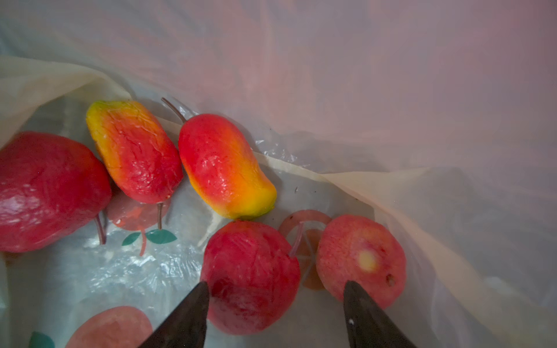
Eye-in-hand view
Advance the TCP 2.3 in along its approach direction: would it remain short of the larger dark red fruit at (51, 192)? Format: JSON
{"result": false}
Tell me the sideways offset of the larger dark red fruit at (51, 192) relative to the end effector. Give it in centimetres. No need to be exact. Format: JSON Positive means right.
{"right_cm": -12}
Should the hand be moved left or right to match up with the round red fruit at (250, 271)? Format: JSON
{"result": "left"}
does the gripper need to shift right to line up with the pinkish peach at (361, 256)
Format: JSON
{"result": true}
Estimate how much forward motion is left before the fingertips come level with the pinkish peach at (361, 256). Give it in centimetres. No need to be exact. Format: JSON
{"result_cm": 3}
